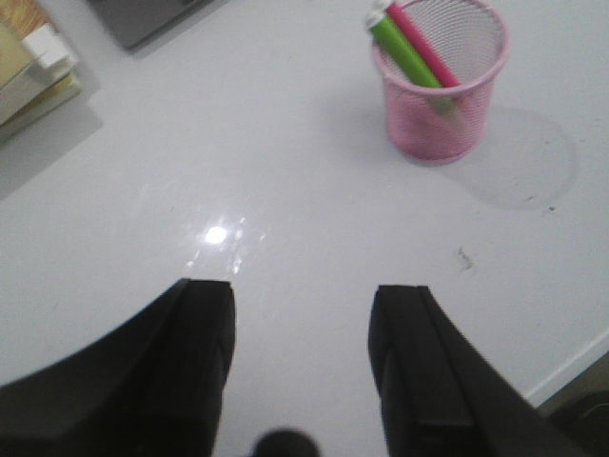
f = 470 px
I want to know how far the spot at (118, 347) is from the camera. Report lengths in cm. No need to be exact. 8 centimetres
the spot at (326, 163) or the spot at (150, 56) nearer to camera the spot at (326, 163)
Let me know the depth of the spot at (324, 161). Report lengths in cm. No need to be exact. 41 centimetres
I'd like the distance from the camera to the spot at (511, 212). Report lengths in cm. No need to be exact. 35 centimetres
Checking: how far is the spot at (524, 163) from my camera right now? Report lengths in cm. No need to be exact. 37 centimetres
